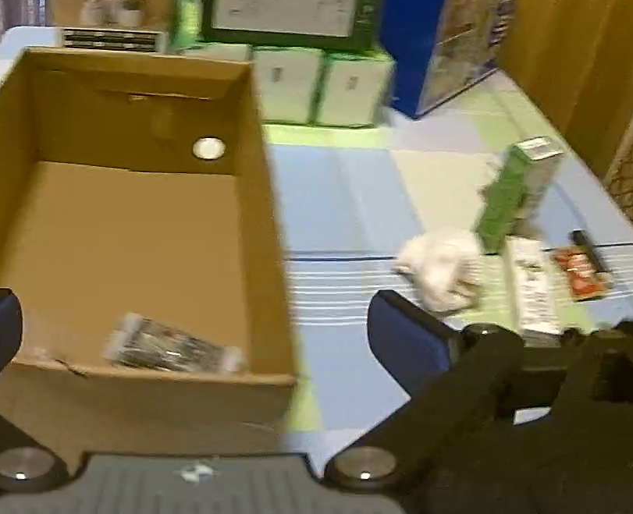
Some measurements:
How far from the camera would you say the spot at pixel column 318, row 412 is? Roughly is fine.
41 cm
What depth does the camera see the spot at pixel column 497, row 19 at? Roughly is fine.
80 cm
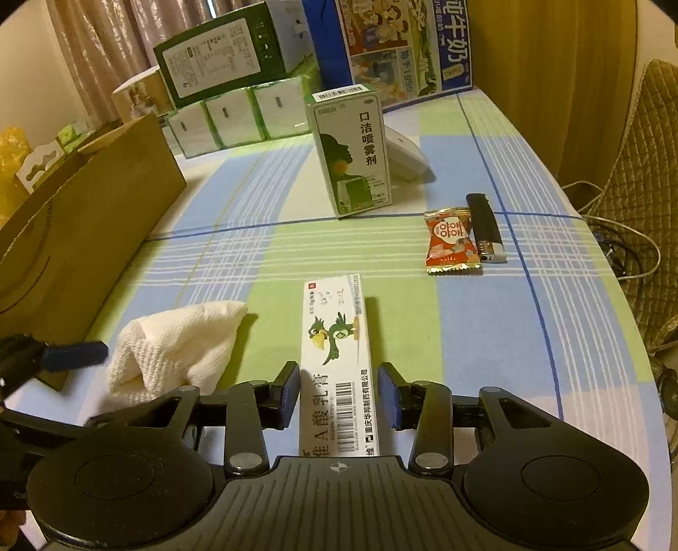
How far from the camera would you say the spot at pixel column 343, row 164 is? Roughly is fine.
25 cm
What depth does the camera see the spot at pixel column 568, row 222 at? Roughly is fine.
24 cm
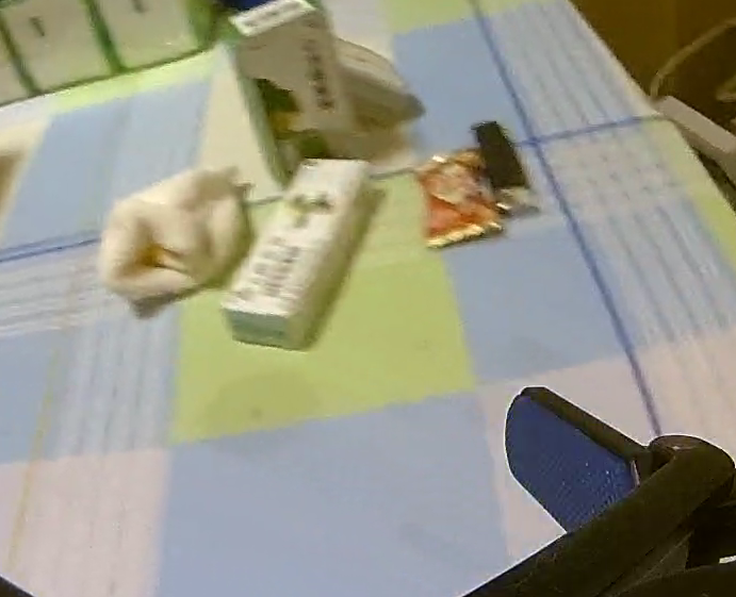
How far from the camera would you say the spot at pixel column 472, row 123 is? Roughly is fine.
52 cm
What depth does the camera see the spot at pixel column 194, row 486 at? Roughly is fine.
36 cm
